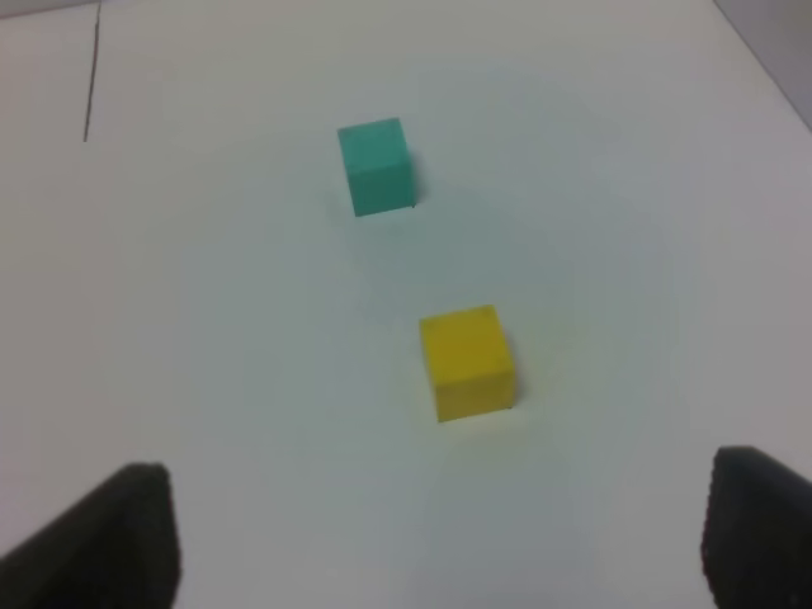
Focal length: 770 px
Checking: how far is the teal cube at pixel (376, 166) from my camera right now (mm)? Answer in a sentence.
The camera sees the teal cube at pixel (376, 166) at a depth of 460 millimeters.
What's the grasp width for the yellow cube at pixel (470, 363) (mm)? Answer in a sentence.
Side to side, the width of the yellow cube at pixel (470, 363) is about 41 millimeters.
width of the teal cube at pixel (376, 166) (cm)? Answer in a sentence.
The width across the teal cube at pixel (376, 166) works out to 4.0 centimeters.
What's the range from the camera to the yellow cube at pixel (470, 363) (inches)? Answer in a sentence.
The estimated depth of the yellow cube at pixel (470, 363) from the camera is 14.6 inches.
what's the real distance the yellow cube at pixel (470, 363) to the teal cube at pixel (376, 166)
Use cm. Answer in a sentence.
Measured point to point, the yellow cube at pixel (470, 363) and the teal cube at pixel (376, 166) are 15.0 centimeters apart.
